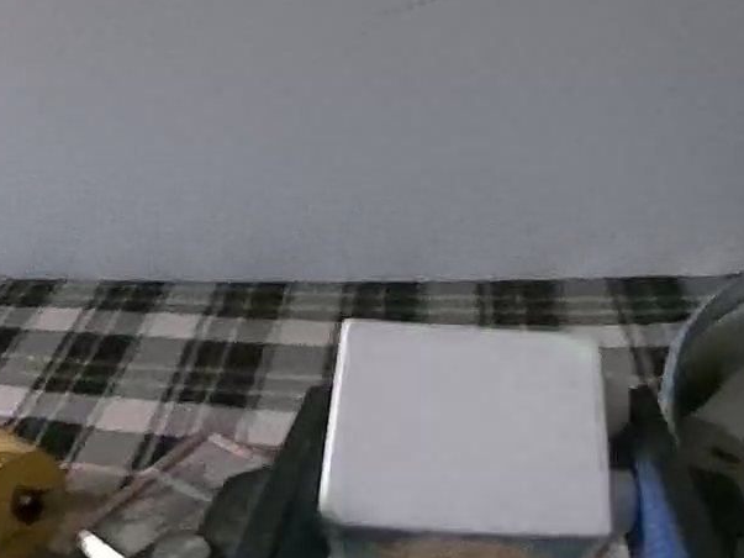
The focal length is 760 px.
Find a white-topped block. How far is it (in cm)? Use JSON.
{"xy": [469, 442], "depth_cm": 9.7}
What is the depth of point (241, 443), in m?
0.283
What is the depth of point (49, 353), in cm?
32.8
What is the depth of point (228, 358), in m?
0.335
